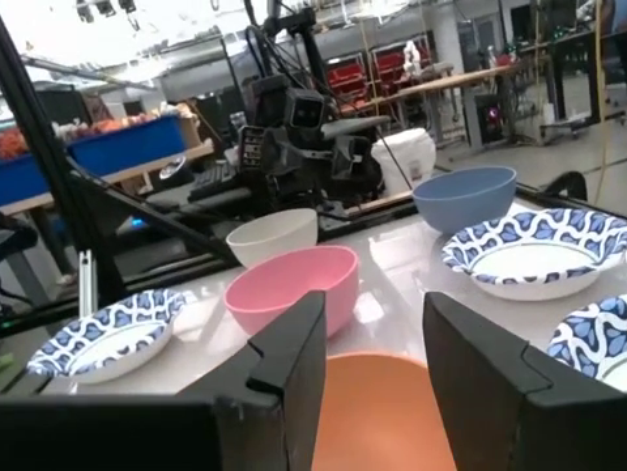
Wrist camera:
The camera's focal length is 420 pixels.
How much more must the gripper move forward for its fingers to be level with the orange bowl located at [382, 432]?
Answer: 0.116 m.
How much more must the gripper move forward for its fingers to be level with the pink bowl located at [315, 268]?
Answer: 0.381 m.
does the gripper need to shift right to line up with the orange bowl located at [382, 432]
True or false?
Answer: True.
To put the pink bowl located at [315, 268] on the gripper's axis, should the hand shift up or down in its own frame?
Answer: Down.
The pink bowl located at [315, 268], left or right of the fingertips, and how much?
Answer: Left by 0.034 m.
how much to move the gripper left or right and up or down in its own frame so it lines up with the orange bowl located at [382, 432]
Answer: Right by 0.021 m / down by 0.159 m.
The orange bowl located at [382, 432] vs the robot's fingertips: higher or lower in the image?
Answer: Lower.
